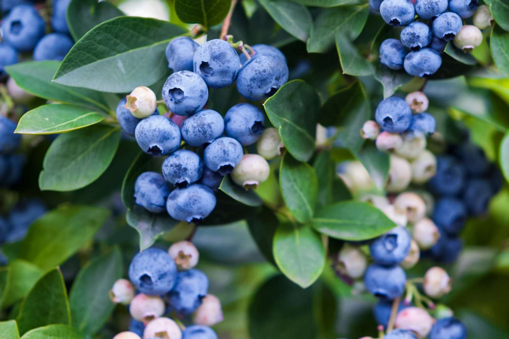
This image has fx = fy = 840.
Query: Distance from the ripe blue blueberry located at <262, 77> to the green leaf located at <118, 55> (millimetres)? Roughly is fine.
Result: 49 millimetres.
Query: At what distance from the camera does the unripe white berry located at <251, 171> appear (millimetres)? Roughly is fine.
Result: 247 millimetres.
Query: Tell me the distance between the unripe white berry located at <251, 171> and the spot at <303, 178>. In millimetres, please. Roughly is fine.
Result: 25 millimetres.
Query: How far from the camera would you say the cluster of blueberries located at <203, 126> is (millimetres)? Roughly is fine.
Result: 238 millimetres.
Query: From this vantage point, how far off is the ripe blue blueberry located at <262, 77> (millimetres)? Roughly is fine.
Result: 242 millimetres.
